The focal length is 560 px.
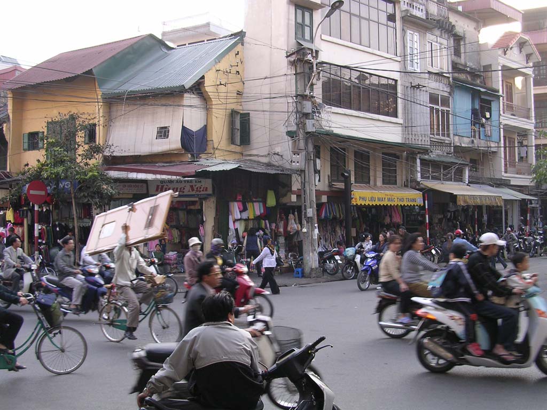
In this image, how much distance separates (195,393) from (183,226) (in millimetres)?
17211

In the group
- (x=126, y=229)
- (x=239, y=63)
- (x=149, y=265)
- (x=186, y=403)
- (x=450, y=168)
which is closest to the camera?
(x=186, y=403)

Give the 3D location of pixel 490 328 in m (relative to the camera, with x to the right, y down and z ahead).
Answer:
(2.42, 1.38, 6.25)

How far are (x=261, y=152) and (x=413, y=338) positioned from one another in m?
15.8

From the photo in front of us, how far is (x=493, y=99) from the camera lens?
33.0 m

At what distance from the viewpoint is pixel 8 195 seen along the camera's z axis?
63.4 ft

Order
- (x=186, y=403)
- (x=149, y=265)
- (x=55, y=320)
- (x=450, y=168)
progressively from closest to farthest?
(x=186, y=403) → (x=55, y=320) → (x=149, y=265) → (x=450, y=168)

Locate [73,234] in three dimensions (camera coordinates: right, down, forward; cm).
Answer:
(-737, 110, 2064)

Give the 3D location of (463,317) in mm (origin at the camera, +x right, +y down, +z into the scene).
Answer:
(2166, 1289, 6371)

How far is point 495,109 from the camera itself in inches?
1305

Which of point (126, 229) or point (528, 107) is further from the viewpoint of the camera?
point (528, 107)

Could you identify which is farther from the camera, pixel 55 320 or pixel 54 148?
pixel 54 148

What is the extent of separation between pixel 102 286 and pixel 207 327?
724cm

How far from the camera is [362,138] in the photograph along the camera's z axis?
2317 cm

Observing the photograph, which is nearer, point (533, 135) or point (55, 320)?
point (55, 320)

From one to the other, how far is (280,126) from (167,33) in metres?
14.2

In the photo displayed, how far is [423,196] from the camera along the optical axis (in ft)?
87.6

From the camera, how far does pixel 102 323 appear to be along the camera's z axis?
355 inches

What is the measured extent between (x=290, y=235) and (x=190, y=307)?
16976 mm

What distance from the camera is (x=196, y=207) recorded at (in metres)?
20.5

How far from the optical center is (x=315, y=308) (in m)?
12.2

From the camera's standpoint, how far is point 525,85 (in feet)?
122

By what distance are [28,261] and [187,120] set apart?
873 cm
